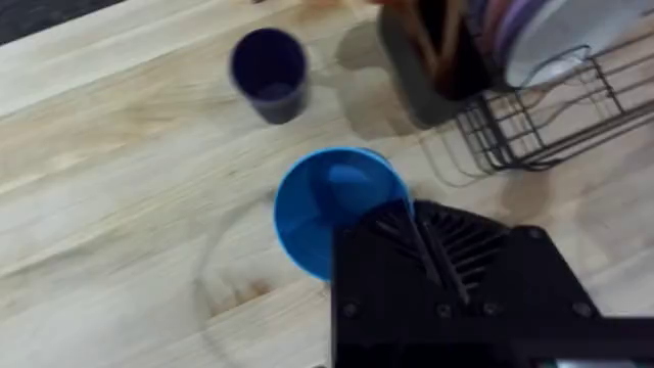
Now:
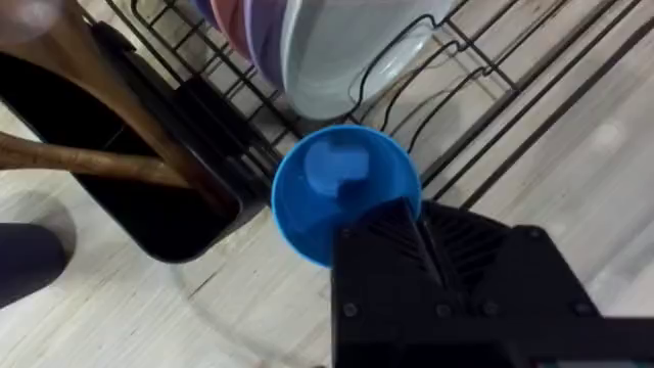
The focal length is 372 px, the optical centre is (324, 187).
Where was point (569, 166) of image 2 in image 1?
[640, 177]
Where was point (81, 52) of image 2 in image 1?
out of view
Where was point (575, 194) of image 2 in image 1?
[639, 196]
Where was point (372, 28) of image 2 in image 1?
[554, 40]
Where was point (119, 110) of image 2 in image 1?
[449, 15]
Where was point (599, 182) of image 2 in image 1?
out of view
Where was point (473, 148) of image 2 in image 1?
[580, 143]
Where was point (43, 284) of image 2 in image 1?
[284, 121]
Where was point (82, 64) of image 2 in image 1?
out of view
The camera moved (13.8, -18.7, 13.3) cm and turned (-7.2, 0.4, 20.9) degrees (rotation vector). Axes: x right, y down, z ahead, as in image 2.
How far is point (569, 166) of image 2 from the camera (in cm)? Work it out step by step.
Match in image 1: (640, 177)
Lens distortion: small
With the camera's turn undone = (640, 177) rotated by (7.2, -0.4, -20.9) degrees = (612, 16)
Shift in y = 16 - 166 = -150 px
Pixels from centre = 16 - 187 = -171 px
Depth = (focal length * move down - pixels from centre * move ahead) / shift = (372 * (-18.7) - (-171) * 13.3) / (-150) = (-6956.4 - (-2274.3)) / (-150) = -4682.1 / (-150) = 31.2 cm
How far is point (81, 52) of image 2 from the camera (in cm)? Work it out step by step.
Match in image 1: out of view, so can't triangulate
Depth ≈ 15.6 cm
